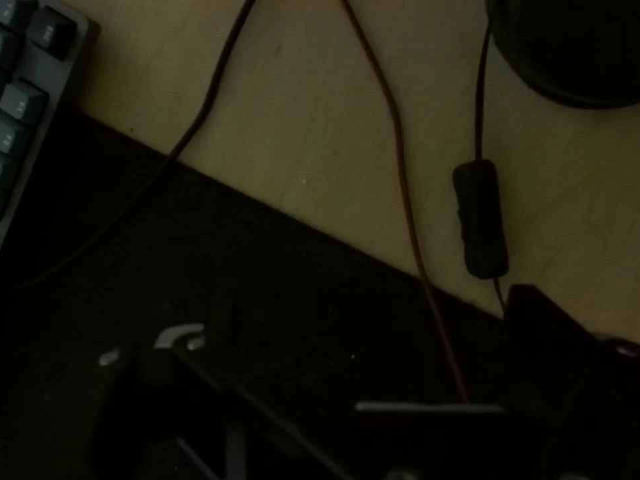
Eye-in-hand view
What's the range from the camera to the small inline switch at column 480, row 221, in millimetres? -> 249
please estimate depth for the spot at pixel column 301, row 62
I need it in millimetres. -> 254
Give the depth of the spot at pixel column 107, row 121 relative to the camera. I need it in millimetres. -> 268
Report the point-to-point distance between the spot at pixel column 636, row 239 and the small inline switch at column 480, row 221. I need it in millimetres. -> 86
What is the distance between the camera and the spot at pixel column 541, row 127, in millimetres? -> 256
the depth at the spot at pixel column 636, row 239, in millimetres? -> 266
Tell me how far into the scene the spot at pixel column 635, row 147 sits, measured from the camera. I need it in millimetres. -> 256
